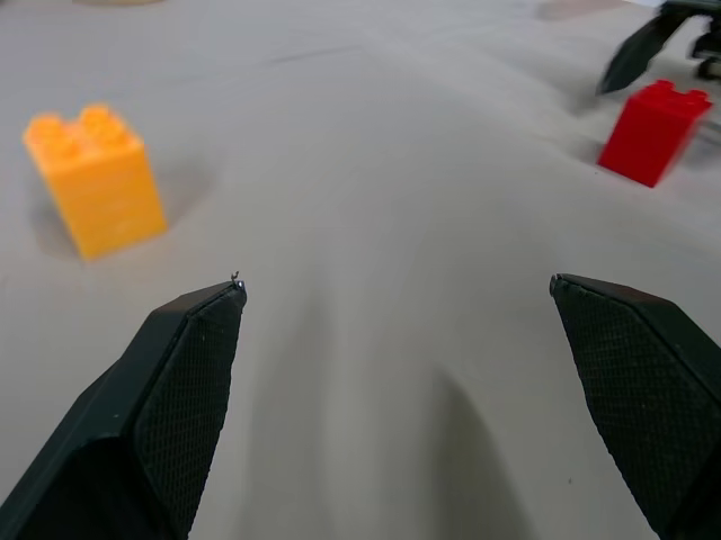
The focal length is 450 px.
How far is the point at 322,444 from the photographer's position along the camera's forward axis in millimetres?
119

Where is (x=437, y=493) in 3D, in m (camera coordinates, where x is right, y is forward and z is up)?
(0.019, 0.111, -0.056)

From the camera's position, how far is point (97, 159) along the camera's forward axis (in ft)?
0.481

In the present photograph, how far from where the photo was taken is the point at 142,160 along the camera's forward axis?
156 mm

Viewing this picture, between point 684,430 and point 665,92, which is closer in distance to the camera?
point 684,430

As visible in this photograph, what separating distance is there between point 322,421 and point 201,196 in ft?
0.412

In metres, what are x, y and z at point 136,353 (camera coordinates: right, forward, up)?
(-0.033, 0.066, -0.012)

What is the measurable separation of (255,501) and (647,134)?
23.3 centimetres

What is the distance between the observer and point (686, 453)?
6.1 cm

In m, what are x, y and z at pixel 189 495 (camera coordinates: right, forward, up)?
(-0.027, 0.068, -0.035)

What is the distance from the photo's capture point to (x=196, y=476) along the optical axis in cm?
7.1

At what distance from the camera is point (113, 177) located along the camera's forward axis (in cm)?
15.3

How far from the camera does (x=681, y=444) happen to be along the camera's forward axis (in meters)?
0.061

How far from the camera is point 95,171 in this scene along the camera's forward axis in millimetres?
148

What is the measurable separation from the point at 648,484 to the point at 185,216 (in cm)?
18.0

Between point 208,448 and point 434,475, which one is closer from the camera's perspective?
point 208,448

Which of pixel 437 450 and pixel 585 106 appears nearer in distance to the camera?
pixel 437 450

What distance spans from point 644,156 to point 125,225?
0.242 metres

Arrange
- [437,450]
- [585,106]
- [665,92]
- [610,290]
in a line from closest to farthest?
1. [610,290]
2. [437,450]
3. [665,92]
4. [585,106]

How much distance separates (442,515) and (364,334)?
0.194ft

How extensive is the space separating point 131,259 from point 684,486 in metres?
0.175

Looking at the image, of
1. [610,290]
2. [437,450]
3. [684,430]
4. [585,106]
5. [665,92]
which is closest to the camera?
[684,430]

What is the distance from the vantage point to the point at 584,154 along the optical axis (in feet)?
0.826
